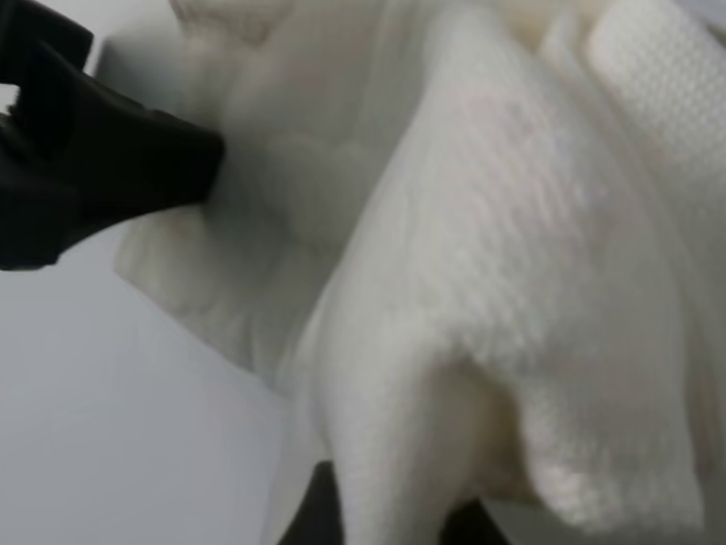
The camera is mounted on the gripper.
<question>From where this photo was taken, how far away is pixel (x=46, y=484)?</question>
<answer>It's about 32 centimeters away.</answer>
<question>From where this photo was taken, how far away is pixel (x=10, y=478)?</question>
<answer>It's about 34 centimeters away.</answer>
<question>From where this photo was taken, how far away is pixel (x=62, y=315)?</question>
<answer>It's about 31 centimeters away.</answer>
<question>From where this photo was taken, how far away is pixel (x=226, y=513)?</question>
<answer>It's about 26 centimeters away.</answer>
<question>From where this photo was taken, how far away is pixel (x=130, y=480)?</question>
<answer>It's about 29 centimeters away.</answer>
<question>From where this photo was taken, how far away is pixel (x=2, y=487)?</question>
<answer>It's about 34 centimeters away.</answer>
